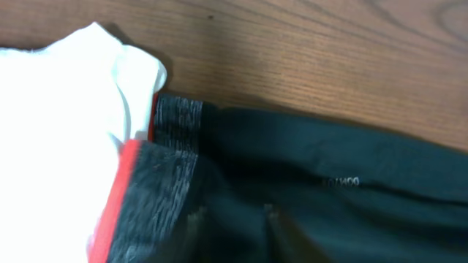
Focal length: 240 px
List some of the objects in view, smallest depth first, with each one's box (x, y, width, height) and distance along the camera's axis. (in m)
white cloth: [0, 23, 167, 239]; 0.140 m
dark navy garment: [111, 94, 357, 169]; 0.226 m

